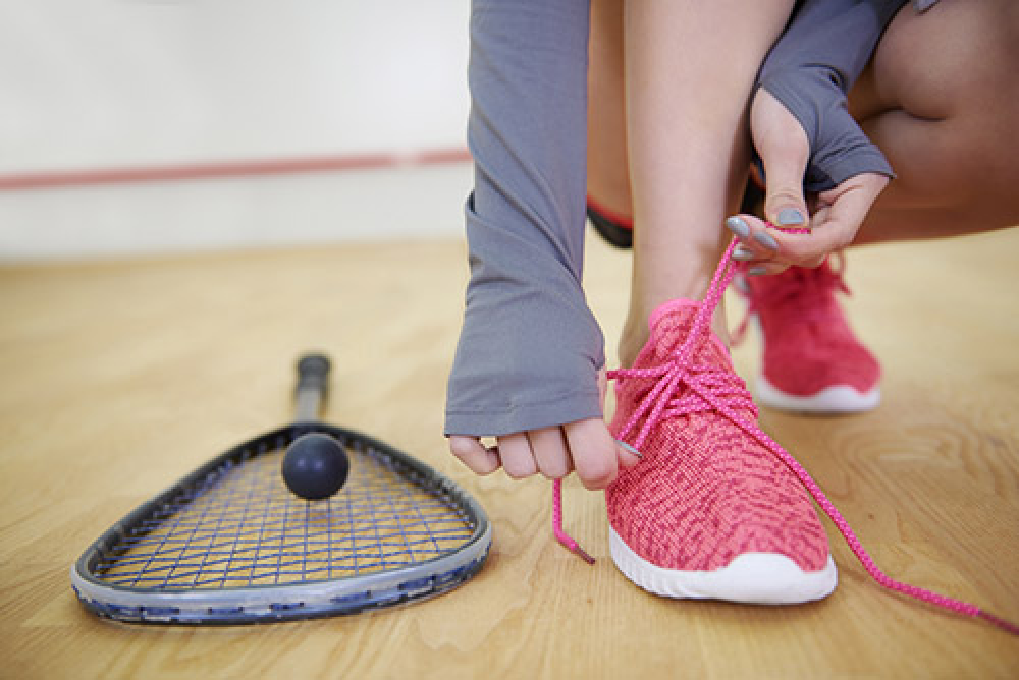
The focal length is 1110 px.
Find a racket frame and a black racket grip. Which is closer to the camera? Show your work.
Racket frame: pixel (284, 593), depth ≈ 55.2 cm
Black racket grip: pixel (310, 385), depth ≈ 96.2 cm
Compare the depths: 55.2 < 96.2
Closer to the camera: racket frame
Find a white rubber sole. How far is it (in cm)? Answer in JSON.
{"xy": [730, 579], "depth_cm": 54.1}
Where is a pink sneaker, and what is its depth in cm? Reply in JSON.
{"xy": [706, 481], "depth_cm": 58.3}
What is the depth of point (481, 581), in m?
0.608
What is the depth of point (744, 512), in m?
0.558
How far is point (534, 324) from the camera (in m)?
0.573
